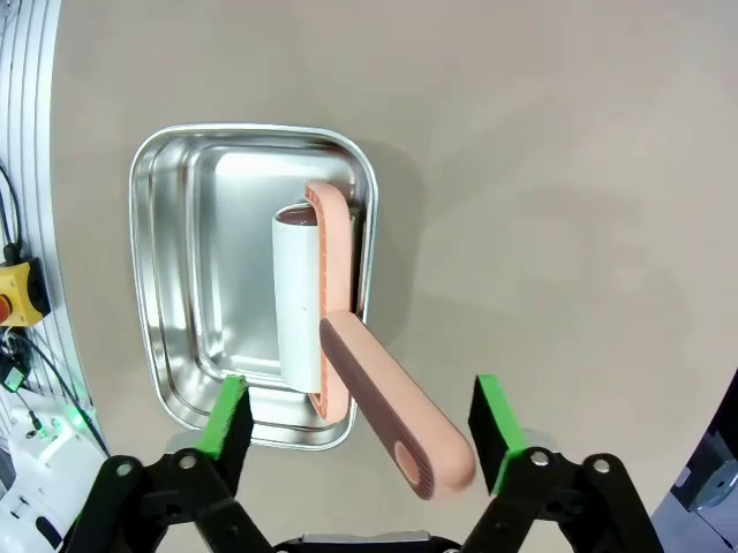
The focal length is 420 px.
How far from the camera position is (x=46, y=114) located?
358 mm

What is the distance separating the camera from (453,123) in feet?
0.731

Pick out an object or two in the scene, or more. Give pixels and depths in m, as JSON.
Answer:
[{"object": "steel pan", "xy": [183, 288], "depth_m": 0.254}, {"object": "table", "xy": [554, 172], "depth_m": 0.229}, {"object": "pink handle", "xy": [358, 380], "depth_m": 0.161}]

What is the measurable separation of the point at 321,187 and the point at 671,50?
0.244 meters

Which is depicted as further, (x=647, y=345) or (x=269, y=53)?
(x=647, y=345)

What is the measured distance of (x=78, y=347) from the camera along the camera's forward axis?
29.4 centimetres

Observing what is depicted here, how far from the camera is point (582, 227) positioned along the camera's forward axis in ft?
0.786

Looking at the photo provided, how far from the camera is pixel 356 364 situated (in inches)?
6.27

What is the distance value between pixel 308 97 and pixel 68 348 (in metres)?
0.504

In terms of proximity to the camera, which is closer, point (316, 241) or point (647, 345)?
point (316, 241)

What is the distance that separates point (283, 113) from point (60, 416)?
1.963ft

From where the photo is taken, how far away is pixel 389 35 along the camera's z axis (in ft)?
0.674

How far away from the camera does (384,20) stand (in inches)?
7.96

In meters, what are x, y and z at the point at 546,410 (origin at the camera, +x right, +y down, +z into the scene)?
(0.134, 0.097, 0.292)

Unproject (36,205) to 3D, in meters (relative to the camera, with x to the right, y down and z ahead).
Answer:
(-0.419, -0.099, 0.400)

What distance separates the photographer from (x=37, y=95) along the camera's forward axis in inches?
13.69

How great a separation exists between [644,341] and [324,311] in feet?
0.784

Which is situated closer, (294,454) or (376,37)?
(376,37)
